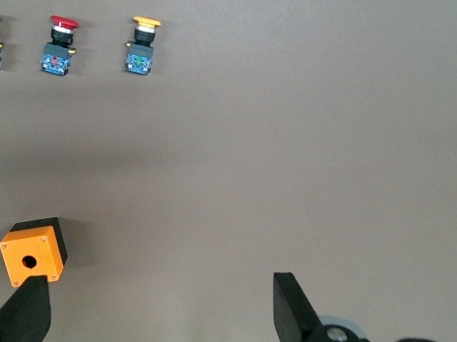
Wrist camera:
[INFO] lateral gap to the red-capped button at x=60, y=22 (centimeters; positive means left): 15.7
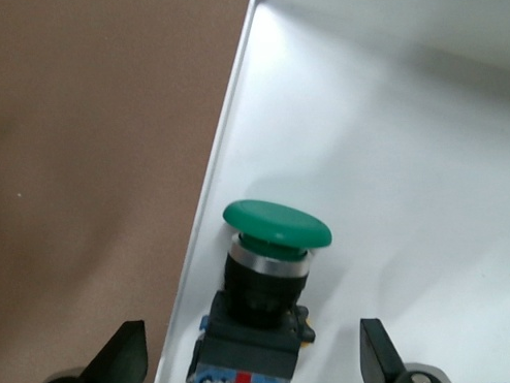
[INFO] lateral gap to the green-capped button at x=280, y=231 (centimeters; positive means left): -1.1
